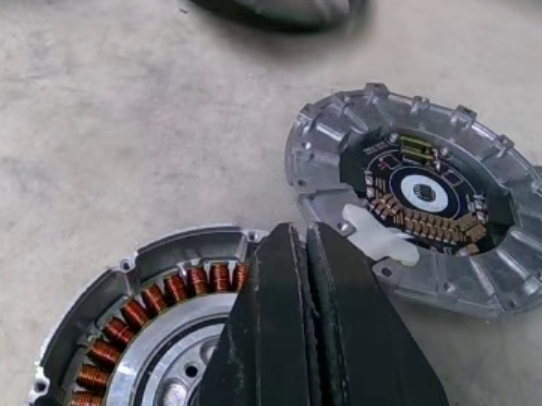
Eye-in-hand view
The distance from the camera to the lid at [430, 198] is 0.17 m.
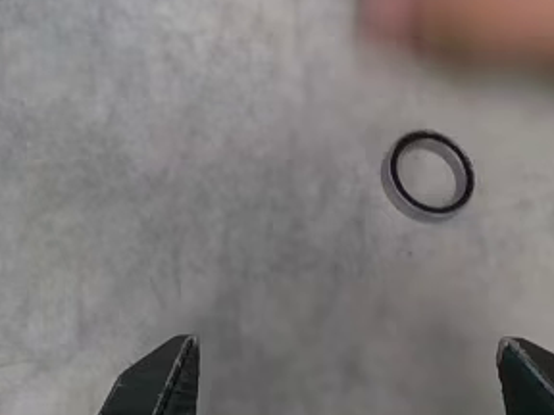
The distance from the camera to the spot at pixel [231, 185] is 0.15 m.
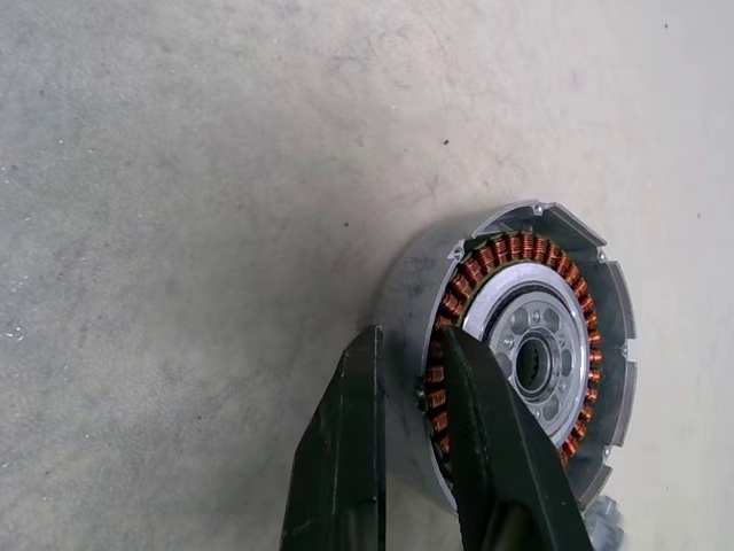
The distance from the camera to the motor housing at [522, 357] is 0.12 m.
